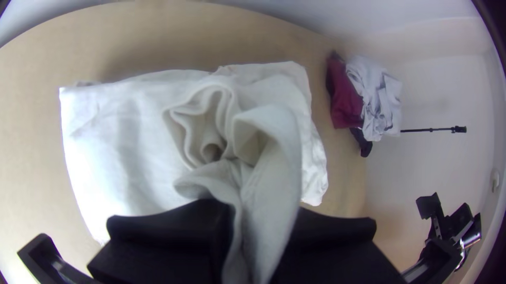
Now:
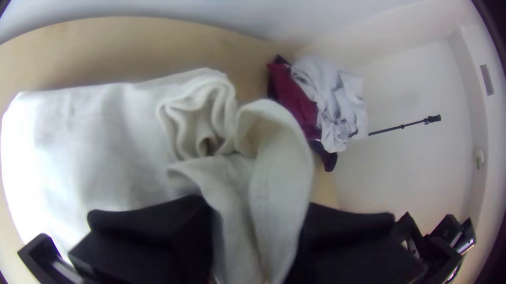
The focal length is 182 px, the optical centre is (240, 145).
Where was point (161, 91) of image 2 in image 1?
[268, 77]
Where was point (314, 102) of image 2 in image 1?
[361, 97]
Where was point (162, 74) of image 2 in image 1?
[254, 59]
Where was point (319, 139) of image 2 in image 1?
[361, 127]
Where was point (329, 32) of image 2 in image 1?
[375, 30]
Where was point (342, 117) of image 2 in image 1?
[381, 112]
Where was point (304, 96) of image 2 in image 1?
[354, 90]
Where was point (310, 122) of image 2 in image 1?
[355, 113]
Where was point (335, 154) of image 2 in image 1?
[370, 143]
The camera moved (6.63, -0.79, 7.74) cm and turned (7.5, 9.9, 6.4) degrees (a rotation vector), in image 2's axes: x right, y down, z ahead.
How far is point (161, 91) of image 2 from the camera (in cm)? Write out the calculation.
Same point in image 1: (268, 77)
Lens distortion: too large to triangulate
Estimated depth ≈ 16.1 cm
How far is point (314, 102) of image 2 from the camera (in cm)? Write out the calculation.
Same point in image 1: (361, 97)
Lens distortion: too large to triangulate
Estimated depth ≈ 36.1 cm
